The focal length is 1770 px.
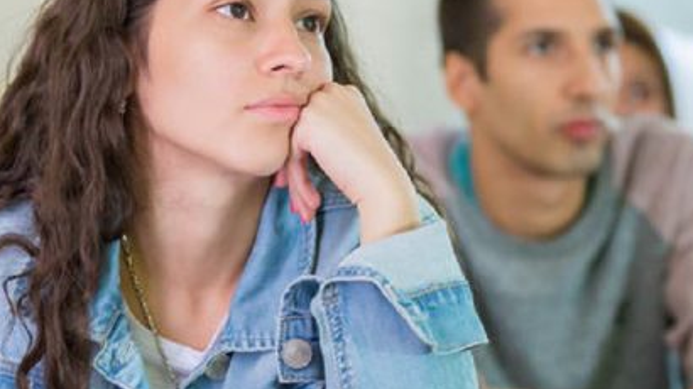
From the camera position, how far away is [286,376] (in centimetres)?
163

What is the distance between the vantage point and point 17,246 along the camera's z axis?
63.4 inches

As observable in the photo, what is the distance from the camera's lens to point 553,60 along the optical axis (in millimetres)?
2751

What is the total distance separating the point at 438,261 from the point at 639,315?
3.77 ft

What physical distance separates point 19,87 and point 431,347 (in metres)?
0.51

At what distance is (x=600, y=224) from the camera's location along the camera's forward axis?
2.70 m

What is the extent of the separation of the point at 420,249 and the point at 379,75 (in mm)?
1302

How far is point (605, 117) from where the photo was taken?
2.71 metres

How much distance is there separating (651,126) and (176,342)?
51.9 inches

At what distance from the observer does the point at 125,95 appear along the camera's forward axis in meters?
1.70

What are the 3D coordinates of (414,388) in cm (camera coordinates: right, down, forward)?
(6, 17, 157)

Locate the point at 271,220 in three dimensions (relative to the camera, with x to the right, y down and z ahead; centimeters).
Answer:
(-7, 3, 174)

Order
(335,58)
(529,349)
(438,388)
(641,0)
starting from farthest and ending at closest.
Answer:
(641,0) > (529,349) > (335,58) > (438,388)

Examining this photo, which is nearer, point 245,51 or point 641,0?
point 245,51

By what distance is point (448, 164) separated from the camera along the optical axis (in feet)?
9.00

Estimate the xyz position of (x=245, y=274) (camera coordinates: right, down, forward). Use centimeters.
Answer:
(-10, 8, 170)

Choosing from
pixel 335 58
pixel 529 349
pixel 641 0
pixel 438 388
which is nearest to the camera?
pixel 438 388

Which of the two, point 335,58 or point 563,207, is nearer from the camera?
point 335,58

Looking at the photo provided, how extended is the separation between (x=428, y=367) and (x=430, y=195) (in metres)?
0.34

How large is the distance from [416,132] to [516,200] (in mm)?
364

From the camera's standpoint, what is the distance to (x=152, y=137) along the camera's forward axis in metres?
1.74

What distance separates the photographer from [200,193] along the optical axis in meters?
1.71

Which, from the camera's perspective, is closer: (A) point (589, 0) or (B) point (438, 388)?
(B) point (438, 388)
